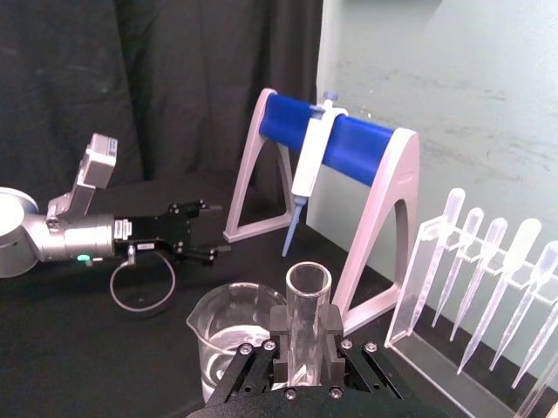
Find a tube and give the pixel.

(306,300)

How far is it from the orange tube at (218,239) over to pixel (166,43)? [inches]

I don't see an orange tube.

